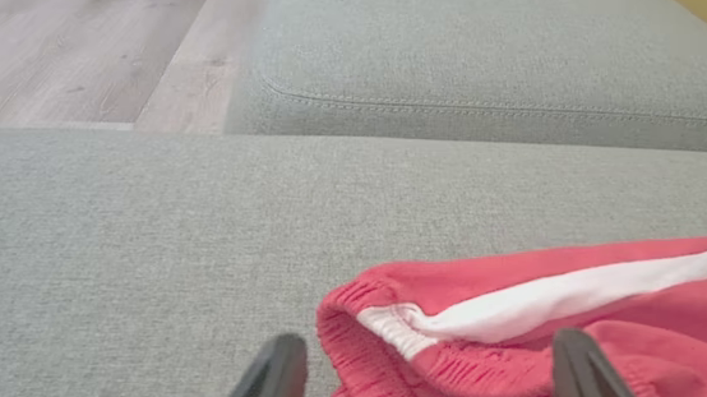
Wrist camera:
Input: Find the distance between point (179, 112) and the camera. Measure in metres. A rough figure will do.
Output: 1.29
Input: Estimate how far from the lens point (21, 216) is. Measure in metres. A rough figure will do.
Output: 0.30
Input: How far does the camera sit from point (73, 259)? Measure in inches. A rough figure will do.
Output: 11
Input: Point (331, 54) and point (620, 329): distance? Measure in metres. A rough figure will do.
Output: 0.45
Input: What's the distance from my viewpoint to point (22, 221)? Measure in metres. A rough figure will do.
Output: 0.30
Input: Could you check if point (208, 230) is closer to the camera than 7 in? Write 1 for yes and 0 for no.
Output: 0
